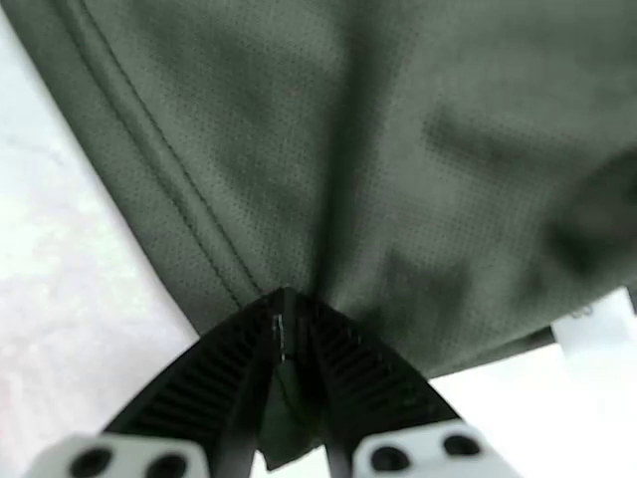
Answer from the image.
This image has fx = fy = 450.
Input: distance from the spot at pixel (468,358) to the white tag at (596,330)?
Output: 3.5 centimeters
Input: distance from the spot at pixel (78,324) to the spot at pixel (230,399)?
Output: 6.8 centimeters
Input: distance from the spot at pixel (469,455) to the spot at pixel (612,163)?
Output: 9.1 centimeters
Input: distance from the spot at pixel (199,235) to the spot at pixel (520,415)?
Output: 10.2 centimeters
